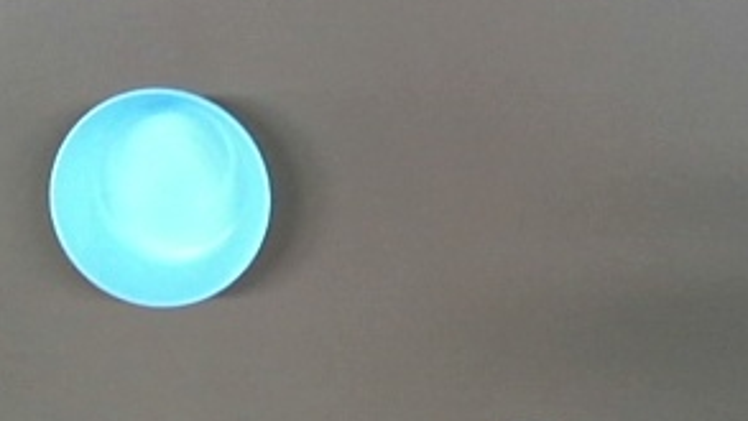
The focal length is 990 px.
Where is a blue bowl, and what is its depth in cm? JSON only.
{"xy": [159, 200], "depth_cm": 57.6}
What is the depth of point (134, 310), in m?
0.586
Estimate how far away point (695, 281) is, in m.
0.564
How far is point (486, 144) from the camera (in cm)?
56.3
